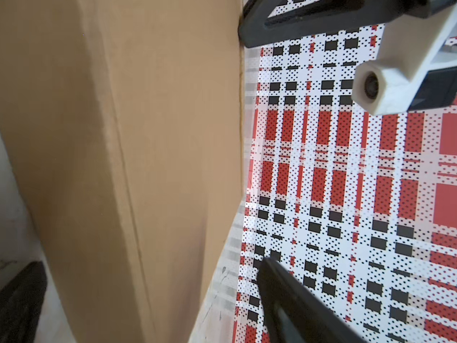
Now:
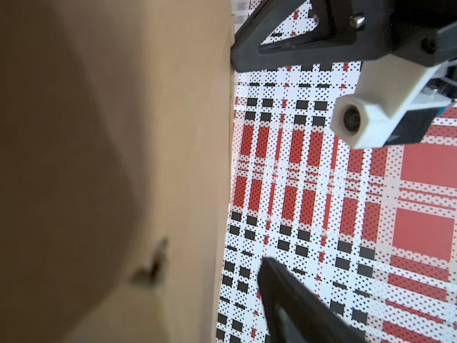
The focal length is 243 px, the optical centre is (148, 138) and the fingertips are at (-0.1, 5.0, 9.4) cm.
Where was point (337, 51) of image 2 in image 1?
[346, 18]
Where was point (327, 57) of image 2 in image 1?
[337, 25]
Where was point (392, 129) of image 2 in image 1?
[415, 92]
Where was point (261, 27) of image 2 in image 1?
[266, 1]
